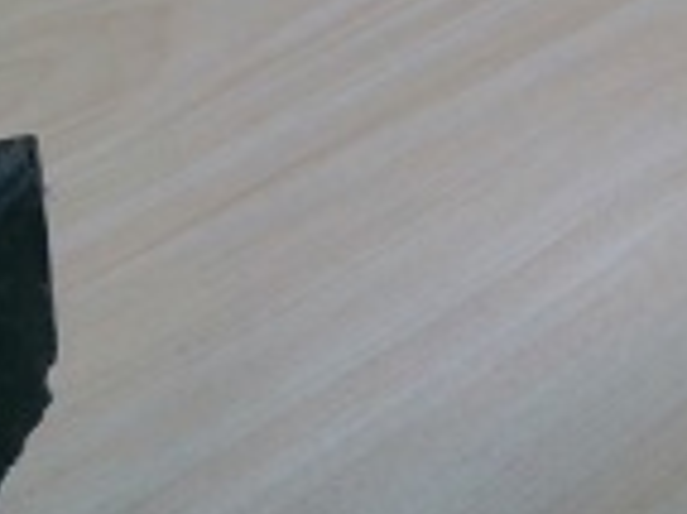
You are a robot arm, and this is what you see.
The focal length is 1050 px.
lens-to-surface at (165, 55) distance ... 0.24 meters
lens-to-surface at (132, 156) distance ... 0.22 meters
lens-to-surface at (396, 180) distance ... 0.22 meters
